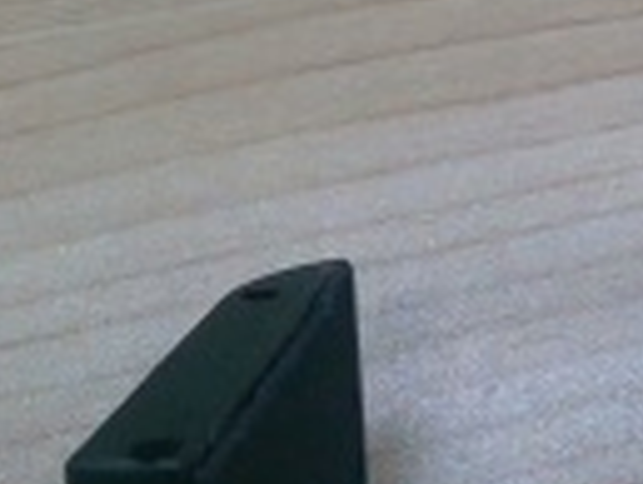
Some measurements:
The estimated distance from the surface at <266, 232> to the surface at <2, 326> is 30 mm.
Measured from the camera, the surface at <525, 336> is 118 mm away.
Of the surface at <575, 212> and the surface at <306, 22>, the shallower in depth is the surface at <575, 212>.
The distance from the surface at <306, 22> to the surface at <62, 341> is 51 mm.
The surface at <266, 232> sits 132 mm from the camera.
The surface at <62, 341> sits 130 mm from the camera.
The camera sees the surface at <2, 326> at a depth of 132 mm.
